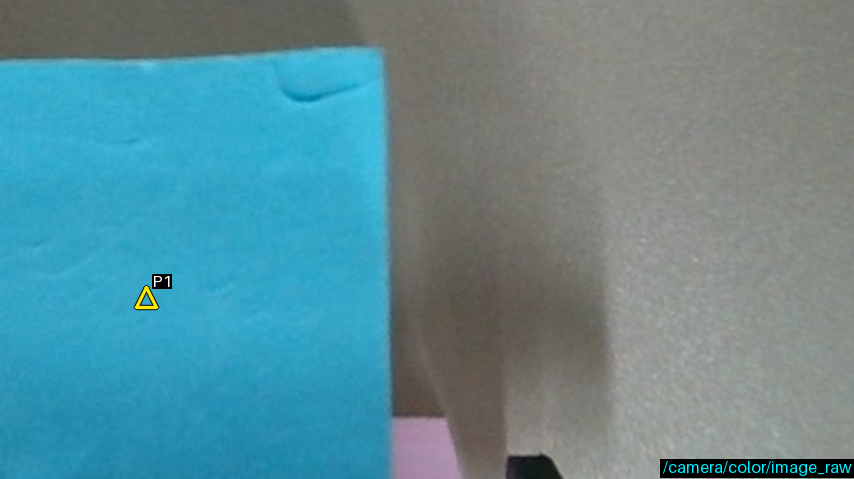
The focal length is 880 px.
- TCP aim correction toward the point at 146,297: 0.9 cm left and 4.9 cm up.
